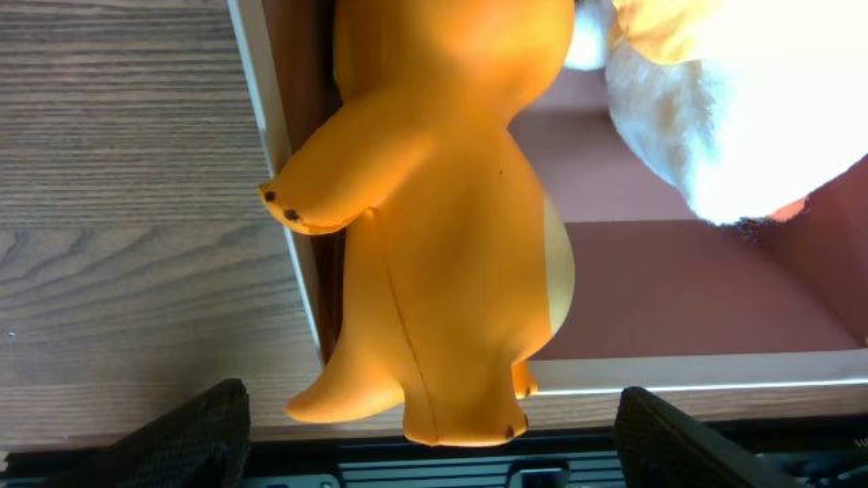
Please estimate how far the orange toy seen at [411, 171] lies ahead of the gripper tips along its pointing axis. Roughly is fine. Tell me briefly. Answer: Something like 2 centimetres.
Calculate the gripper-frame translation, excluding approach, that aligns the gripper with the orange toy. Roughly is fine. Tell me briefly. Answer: The offset is 0 centimetres left and 4 centimetres up.
